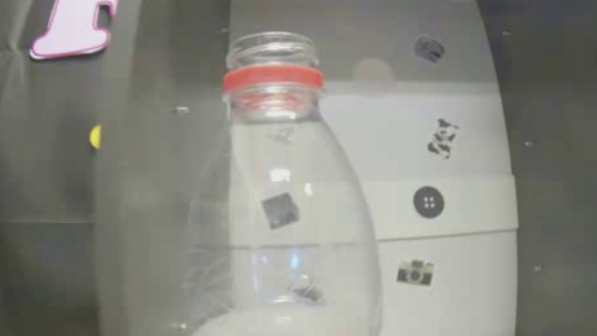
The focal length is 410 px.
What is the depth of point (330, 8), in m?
0.551
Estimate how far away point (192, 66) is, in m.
0.333
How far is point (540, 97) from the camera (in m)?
0.413
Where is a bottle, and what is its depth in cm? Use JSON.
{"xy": [279, 234], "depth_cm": 10.0}
